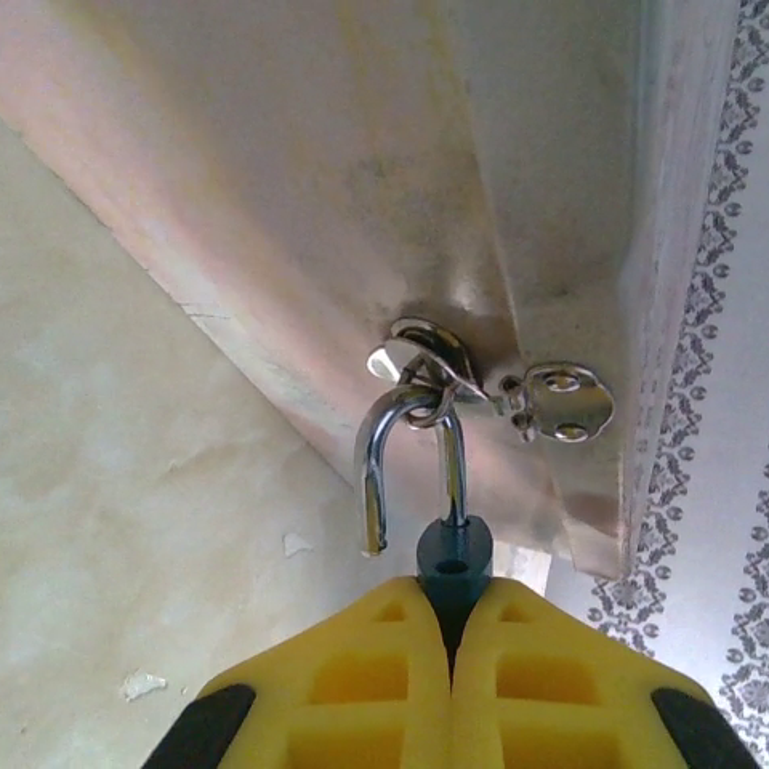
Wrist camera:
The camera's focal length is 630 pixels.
Along the gripper's own up/down axis, how far is the pink tin at (346, 178) from the gripper's pointing line in m? Answer: 0.062m up
Aligning with the small metal hasp at (561, 402). Lateral correction? Vertical correction in m? Answer: 0.016m right, then 0.031m up
Can you tell how far the pink tin at (346, 178) is from the camera in m? Answer: 0.069m
How much more forward travel do the fingers need to be level with the small metal hasp at (561, 402) in m? Answer: 0.011m
how far is the pink tin at (346, 178) off the gripper centerline, left or right in m? Answer: 0.012m left
